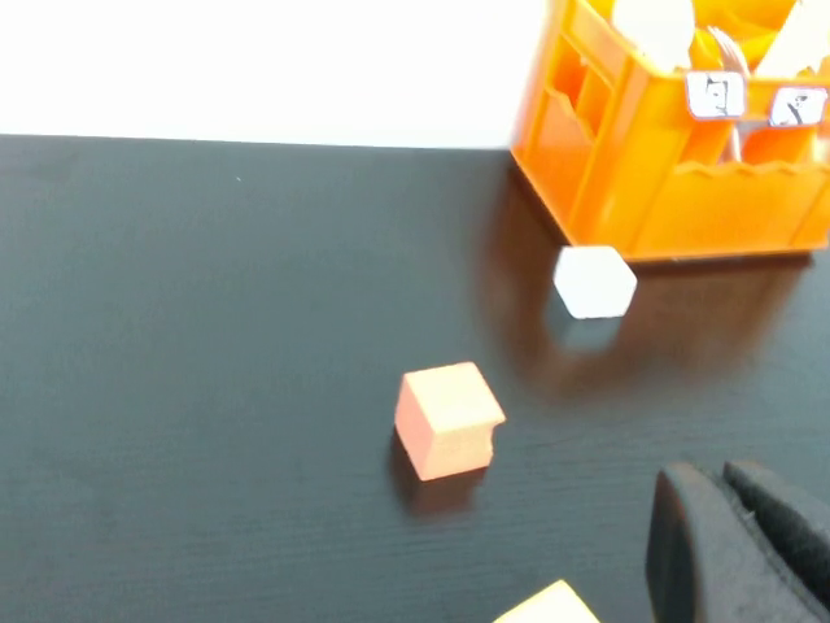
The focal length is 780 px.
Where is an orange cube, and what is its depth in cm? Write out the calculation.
Position in the image: (448, 414)
Edge pixels: (438, 367), (461, 471)
Size in the image = √((461 - 438)² + (471 - 367)²) = 107 px
True size ≈ 5.1 cm
Distance = focal length · true size / size in the image = 780 · 5.1 / 107 = 37.2 cm
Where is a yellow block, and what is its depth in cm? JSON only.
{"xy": [558, 604], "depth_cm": 29.7}
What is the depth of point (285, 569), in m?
0.330
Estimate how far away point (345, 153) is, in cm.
58.7
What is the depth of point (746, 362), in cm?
47.9
